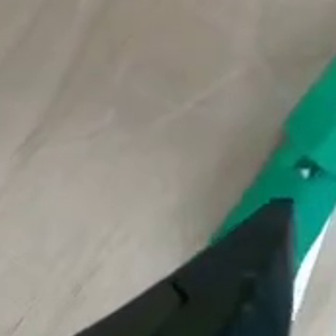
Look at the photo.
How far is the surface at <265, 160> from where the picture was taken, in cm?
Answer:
The surface at <265, 160> appears at a camera distance of 13.4 cm.
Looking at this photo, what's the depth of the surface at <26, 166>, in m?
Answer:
The surface at <26, 166> appears at a camera distance of 0.122 m.
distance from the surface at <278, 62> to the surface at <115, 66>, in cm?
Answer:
The direct distance between the surface at <278, 62> and the surface at <115, 66> works out to 3.1 cm.
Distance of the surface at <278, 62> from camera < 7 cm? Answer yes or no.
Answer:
No.
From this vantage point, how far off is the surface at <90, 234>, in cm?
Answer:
Along the camera's viewing axis, the surface at <90, 234> is 13.1 cm out.
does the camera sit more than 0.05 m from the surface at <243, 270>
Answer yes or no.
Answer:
Yes.
